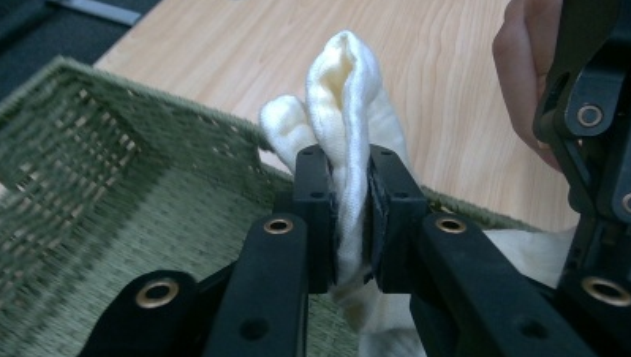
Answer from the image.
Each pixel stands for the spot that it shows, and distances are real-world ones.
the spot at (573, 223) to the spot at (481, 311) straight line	30.6 cm
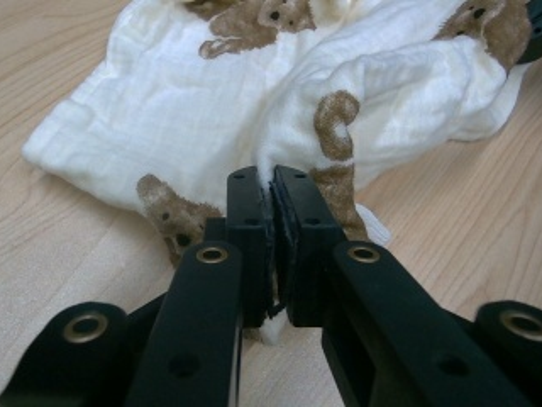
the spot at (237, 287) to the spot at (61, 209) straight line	9.5 cm
